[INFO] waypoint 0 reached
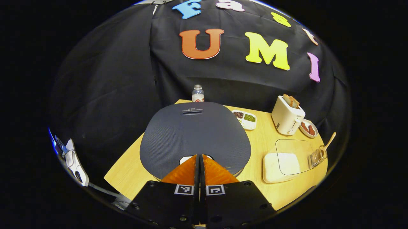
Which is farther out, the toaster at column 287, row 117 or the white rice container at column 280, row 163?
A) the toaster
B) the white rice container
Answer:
A)
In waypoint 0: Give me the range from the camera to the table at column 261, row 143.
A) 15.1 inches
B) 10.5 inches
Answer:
A)
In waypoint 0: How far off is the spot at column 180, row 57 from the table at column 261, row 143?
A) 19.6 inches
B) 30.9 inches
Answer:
B)
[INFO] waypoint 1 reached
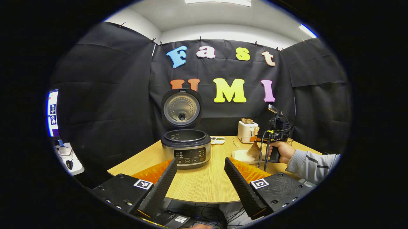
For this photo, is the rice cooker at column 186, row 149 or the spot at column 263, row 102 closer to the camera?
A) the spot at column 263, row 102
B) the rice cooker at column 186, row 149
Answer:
B)
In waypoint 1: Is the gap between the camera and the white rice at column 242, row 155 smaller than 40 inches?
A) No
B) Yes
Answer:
B)
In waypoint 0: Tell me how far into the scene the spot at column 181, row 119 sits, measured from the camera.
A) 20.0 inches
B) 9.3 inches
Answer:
B)
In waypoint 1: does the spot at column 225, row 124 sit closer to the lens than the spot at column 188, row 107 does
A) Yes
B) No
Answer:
B)
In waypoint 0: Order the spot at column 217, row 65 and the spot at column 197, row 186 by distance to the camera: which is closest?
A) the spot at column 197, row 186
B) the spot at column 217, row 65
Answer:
A)
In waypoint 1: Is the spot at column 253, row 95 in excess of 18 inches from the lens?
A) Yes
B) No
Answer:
A)
